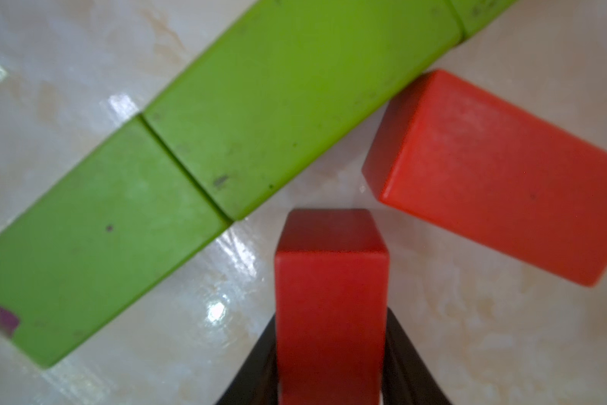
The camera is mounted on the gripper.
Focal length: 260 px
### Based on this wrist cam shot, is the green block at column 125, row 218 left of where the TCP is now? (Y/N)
Y

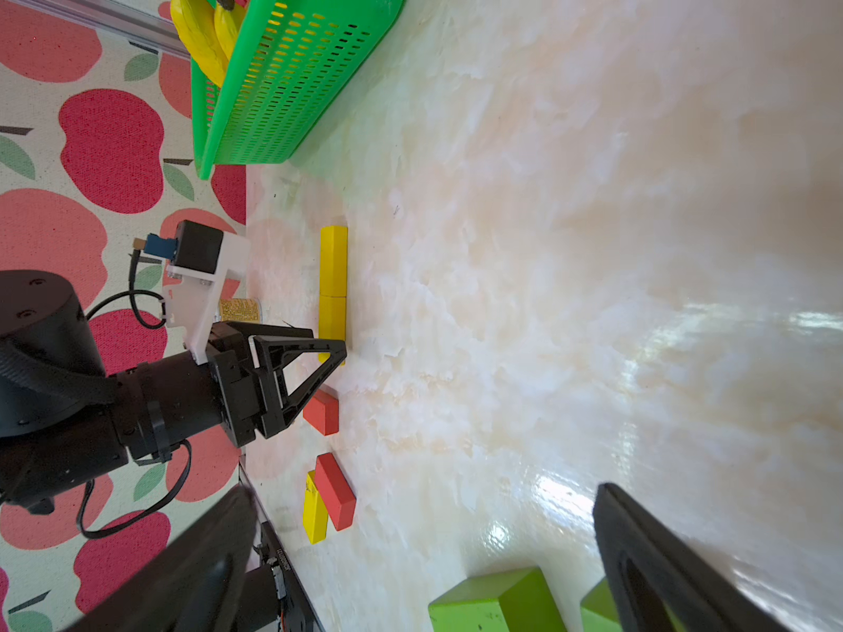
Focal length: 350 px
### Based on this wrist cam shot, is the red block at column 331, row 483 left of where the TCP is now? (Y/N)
Y

